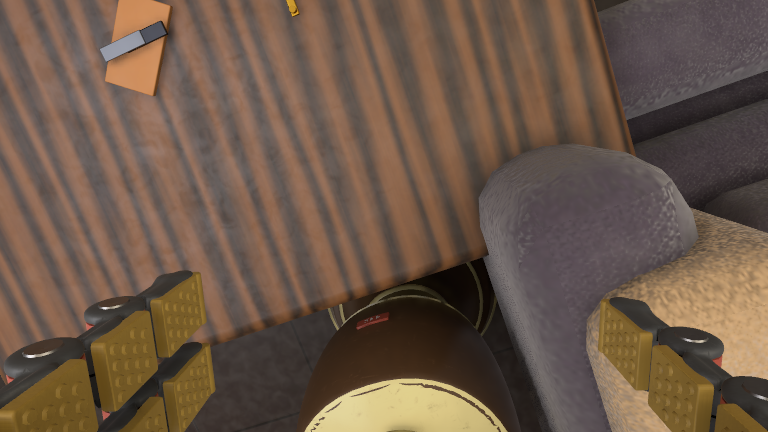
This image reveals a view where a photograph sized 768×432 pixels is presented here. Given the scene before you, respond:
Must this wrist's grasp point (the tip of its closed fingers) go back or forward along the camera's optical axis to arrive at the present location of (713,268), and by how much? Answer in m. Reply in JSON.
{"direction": "forward", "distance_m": 0.308}

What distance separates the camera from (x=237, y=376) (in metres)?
1.756

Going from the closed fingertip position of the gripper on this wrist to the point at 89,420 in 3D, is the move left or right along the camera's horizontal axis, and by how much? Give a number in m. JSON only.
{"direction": "left", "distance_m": 0.070}

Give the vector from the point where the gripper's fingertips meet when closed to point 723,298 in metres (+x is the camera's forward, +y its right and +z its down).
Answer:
(0.286, 0.311, 0.039)

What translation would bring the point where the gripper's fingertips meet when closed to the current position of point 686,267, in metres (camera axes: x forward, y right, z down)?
(0.321, 0.299, 0.014)

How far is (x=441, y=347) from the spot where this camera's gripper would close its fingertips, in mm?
617

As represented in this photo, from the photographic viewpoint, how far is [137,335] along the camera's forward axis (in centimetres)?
12.4

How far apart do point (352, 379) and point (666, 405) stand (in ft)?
2.066

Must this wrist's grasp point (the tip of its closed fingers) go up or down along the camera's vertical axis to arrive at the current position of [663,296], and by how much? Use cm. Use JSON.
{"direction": "down", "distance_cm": 4.0}

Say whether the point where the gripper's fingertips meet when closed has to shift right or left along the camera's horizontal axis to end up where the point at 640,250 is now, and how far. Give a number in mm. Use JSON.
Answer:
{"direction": "right", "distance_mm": 258}

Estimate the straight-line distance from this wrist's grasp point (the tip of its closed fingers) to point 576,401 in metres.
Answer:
0.493

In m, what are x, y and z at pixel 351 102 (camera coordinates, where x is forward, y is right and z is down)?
(0.755, -0.051, -0.178)

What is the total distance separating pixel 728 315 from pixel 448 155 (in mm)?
429

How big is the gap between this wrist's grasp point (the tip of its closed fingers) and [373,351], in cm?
61.3

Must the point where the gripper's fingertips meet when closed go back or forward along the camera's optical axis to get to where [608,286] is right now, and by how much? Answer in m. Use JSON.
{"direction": "forward", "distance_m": 0.340}

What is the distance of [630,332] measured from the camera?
140 millimetres

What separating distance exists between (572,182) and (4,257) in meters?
0.928

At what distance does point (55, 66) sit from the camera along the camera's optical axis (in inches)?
30.26

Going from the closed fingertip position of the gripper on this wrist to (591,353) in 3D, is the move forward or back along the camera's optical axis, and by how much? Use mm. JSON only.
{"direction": "forward", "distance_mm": 353}

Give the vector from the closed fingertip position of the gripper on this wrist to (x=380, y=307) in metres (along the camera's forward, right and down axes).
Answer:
(0.764, -0.012, 0.138)
